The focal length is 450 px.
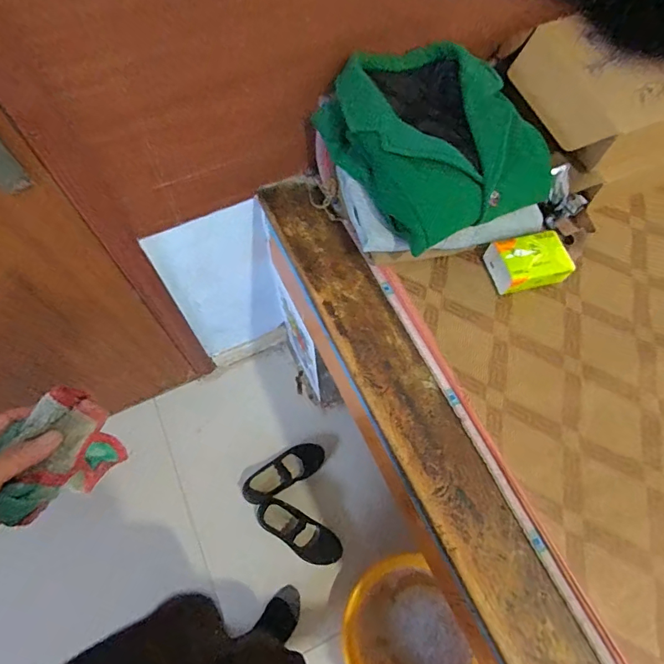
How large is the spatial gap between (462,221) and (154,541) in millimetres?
1089

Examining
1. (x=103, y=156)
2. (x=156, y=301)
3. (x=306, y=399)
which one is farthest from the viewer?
(x=306, y=399)

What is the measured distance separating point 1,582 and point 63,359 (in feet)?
1.721

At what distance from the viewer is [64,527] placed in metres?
1.113

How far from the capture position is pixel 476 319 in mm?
768

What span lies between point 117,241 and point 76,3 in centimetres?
36.7

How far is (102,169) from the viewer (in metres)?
0.709

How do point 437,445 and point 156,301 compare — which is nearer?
point 437,445

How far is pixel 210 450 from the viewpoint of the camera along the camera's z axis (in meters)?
1.302

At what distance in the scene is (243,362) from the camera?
1.413 m

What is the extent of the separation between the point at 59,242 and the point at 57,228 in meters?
0.038

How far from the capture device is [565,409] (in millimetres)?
705

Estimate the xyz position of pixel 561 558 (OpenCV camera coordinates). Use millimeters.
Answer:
(300, 297, 584)

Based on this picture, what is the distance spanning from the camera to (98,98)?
63.7 cm

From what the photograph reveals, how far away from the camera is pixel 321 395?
53.31 inches

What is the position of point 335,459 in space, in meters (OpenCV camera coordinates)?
(0.009, 0.370, 1.292)

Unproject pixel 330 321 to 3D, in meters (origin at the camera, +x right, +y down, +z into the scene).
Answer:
(-0.003, -0.017, 0.738)

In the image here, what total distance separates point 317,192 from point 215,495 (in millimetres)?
859

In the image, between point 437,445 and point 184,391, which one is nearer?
point 437,445

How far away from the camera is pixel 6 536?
104.2cm

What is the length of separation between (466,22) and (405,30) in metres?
0.108

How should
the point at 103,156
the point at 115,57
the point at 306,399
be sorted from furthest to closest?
the point at 306,399
the point at 103,156
the point at 115,57
